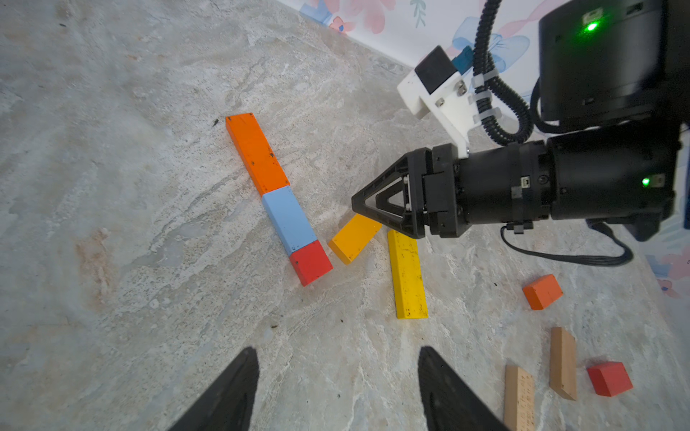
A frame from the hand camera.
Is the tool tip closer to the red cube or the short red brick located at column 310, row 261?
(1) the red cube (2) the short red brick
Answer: 2
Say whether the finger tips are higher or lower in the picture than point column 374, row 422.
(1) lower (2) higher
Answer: 2
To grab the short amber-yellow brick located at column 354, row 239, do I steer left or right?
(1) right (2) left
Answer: 1
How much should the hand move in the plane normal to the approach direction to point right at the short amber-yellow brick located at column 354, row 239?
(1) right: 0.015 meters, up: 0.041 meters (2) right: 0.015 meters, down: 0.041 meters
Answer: 2
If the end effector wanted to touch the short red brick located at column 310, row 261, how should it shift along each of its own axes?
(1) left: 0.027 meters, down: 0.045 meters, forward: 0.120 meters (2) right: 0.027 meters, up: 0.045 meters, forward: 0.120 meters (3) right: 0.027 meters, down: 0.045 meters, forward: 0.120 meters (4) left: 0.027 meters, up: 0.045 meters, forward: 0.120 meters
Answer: 1
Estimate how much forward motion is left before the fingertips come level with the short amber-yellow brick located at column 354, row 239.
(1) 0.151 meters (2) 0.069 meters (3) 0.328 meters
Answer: 1
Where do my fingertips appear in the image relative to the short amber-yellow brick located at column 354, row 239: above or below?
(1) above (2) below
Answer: 2
